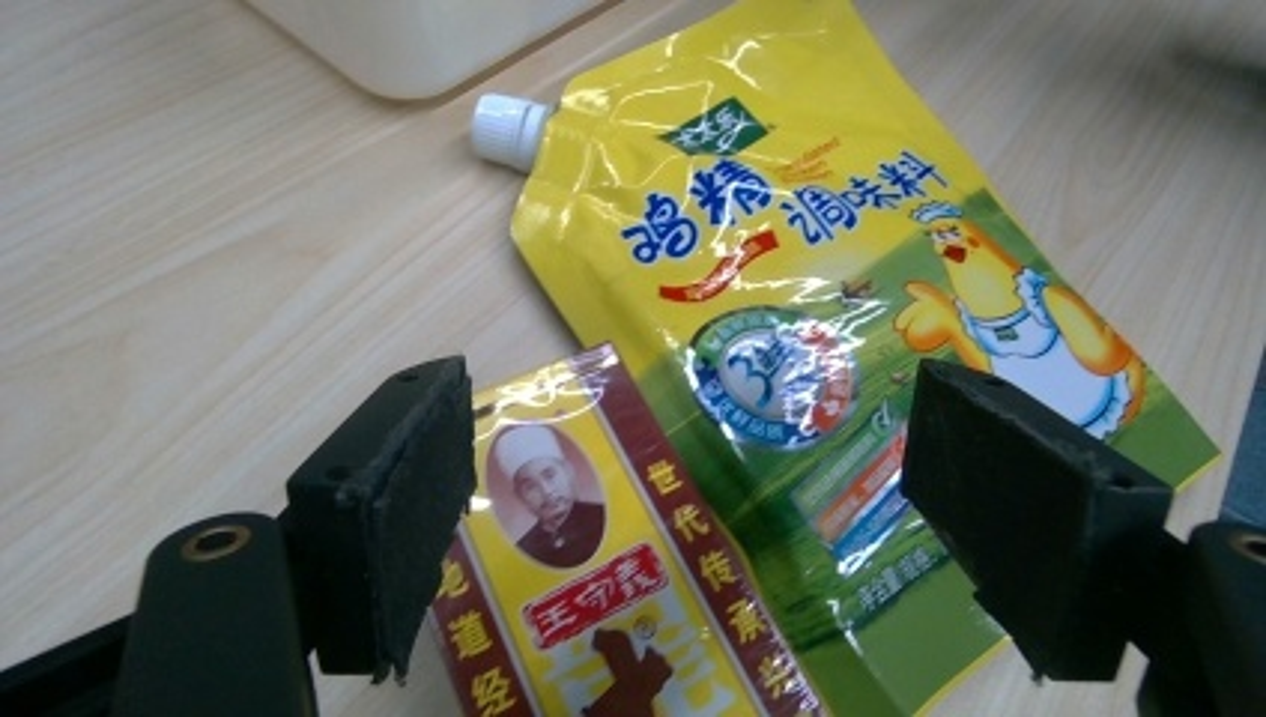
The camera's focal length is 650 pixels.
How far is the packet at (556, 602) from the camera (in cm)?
12.5
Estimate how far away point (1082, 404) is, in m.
0.166
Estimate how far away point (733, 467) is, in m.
0.152
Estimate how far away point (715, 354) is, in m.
0.166
